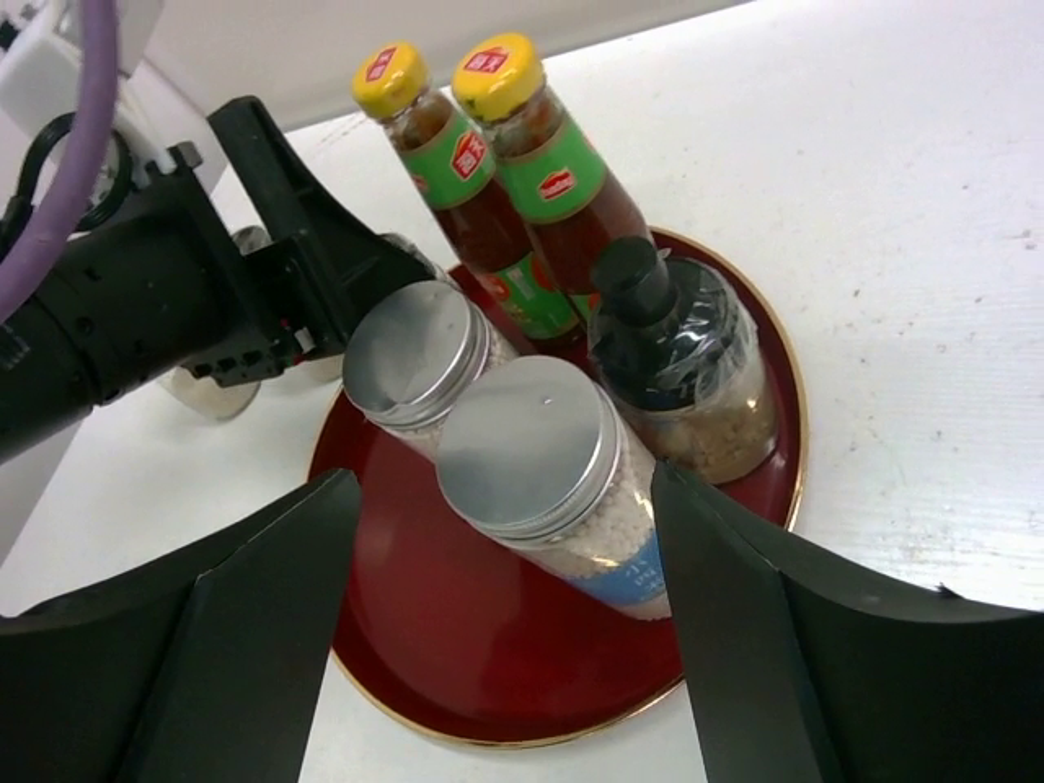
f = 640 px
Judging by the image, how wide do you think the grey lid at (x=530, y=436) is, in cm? 5.4 centimetres
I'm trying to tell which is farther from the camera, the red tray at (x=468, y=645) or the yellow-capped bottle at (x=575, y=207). the red tray
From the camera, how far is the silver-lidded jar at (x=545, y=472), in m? 0.184 metres
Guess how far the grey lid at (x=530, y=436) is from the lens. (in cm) 19.1 centimetres
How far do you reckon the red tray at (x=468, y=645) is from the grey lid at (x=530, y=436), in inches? 7.3 inches
